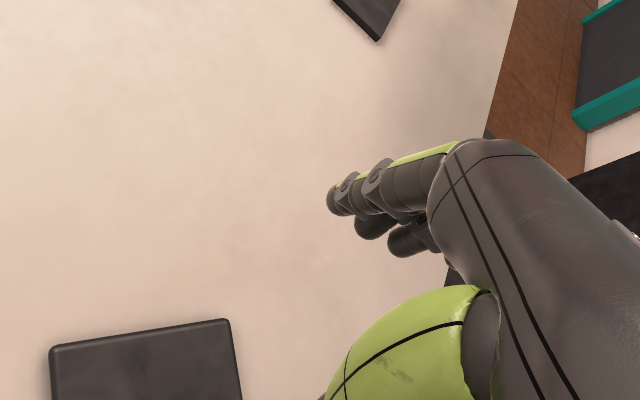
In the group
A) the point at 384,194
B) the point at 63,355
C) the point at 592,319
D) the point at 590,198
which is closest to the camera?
the point at 592,319

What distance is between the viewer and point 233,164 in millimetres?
666

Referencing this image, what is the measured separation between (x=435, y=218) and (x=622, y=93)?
323.5 cm

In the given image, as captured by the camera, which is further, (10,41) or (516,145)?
(10,41)

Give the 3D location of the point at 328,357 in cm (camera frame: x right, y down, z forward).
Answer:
(1.0, 19.3, 65.2)

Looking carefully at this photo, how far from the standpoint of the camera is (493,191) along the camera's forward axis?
11.3 centimetres

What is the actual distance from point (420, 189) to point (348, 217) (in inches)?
23.39

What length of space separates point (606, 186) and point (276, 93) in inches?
38.53

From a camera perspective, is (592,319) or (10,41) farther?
(10,41)

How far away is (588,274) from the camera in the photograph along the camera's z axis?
8.4 centimetres

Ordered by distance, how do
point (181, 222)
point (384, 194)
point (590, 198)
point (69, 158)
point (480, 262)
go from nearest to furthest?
point (480, 262), point (384, 194), point (69, 158), point (181, 222), point (590, 198)

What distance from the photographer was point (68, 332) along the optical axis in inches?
19.51

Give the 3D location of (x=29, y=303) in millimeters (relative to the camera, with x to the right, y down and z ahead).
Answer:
(-265, 94, 485)

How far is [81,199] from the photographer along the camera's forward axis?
21.39 inches

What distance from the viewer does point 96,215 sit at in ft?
1.794

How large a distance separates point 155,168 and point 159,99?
0.091 meters

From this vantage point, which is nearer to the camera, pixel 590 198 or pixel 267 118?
pixel 267 118

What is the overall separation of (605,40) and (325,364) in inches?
137.35

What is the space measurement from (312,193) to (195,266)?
203mm

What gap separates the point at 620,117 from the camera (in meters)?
3.015

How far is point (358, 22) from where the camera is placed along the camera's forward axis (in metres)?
0.906

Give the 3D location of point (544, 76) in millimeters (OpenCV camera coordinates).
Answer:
(1300, -715, 3079)

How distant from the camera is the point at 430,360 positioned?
3.74 inches
